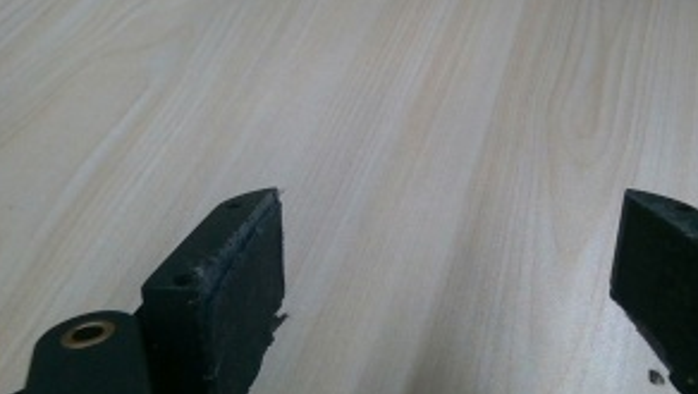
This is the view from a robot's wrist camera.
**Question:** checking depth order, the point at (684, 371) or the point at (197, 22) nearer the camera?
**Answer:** point at (684, 371)

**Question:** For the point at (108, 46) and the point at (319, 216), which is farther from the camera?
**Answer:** point at (108, 46)

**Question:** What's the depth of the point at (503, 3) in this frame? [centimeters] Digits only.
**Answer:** 22.5

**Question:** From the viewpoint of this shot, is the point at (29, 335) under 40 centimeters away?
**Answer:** yes

